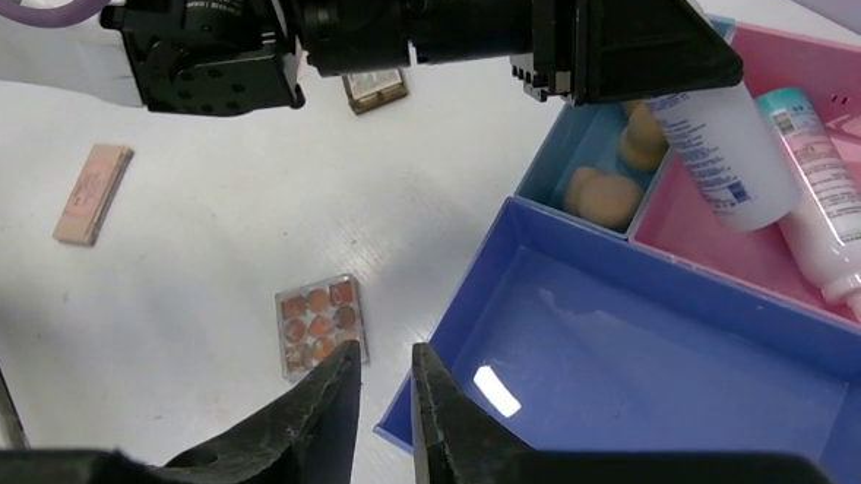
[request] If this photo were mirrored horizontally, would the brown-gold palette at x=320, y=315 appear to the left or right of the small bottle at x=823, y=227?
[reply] Right.
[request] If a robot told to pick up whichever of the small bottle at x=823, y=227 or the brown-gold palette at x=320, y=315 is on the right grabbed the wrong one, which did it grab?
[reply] The brown-gold palette.
